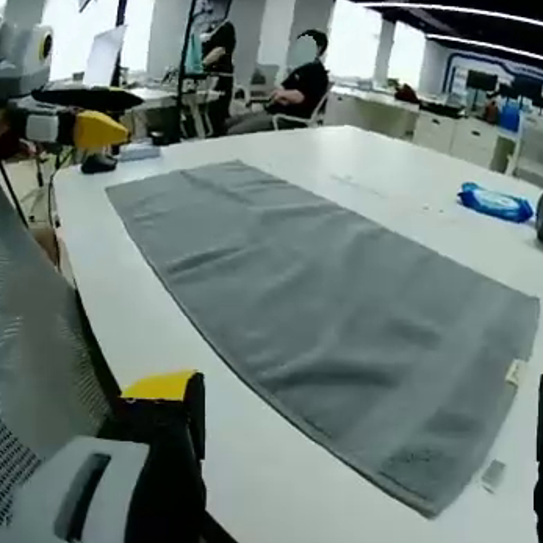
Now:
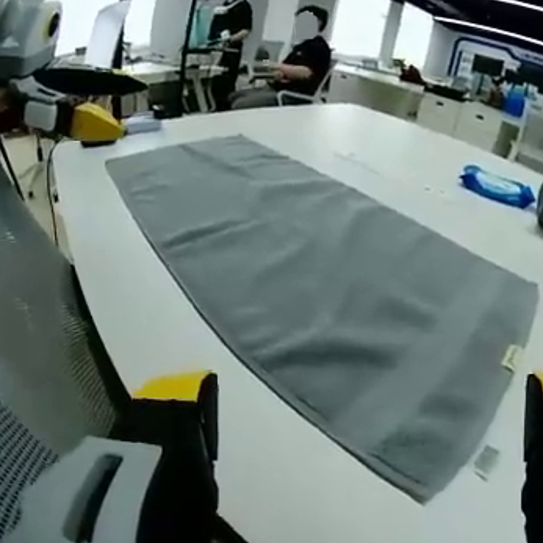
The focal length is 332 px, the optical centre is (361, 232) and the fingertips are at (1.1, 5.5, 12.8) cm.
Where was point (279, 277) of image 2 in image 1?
[281, 301]
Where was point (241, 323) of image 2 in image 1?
[244, 347]
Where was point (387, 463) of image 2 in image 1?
[393, 480]
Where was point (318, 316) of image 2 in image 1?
[322, 338]
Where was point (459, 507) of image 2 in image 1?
[466, 521]
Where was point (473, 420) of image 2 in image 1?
[478, 436]
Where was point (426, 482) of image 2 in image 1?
[433, 498]
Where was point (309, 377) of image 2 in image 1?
[313, 398]
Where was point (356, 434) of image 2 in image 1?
[361, 452]
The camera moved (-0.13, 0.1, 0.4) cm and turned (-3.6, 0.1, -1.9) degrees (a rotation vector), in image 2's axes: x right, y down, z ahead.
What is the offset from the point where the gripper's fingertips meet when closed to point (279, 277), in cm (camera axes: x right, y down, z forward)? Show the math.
In image 1: (281, 301)
Lens distortion: small
Without the rotation = (281, 301) rotated by (3.6, -0.1, 1.9) degrees = (279, 277)
Shift in x = 279 - 279 = 0 px, too small to triangulate
Depth by eye ≈ 33.9 cm
Right of the camera ≈ -8.7 cm
Down from the camera ≈ 4.8 cm
Offset = (right, down, depth) - fingertips = (-8.7, 4.8, 33.9) - (1.1, 5.5, 12.8) = (-9.8, -0.7, 21.1) cm
Between the fingers? no
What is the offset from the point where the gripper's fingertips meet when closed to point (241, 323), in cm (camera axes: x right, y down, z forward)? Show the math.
In image 1: (244, 347)
Lens distortion: too large to triangulate
Depth by eye ≈ 27.7 cm
Right of the camera ≈ -10.8 cm
Down from the camera ≈ 8.2 cm
Offset = (right, down, depth) - fingertips = (-10.8, 8.2, 27.7) - (1.1, 5.5, 12.8) = (-11.9, 2.7, 14.9) cm
Between the fingers? no
